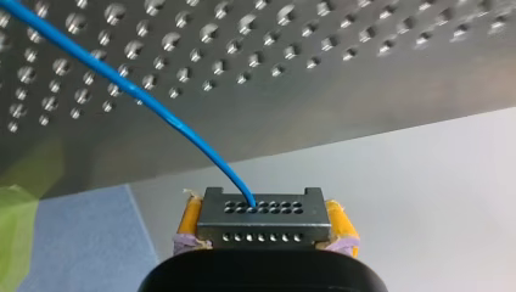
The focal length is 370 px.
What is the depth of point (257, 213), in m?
0.115
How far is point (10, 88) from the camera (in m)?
0.199
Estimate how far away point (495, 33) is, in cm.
19.8
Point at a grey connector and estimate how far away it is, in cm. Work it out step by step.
Position in the image: (262, 230)
Opposite edges: (198, 218), (327, 218)
Size in the image = 327 - 198 = 129 px
True size ≈ 4.0 cm
Distance = focal length · true size / size in the image = 370 · 4.0 / 129 = 11.5 cm
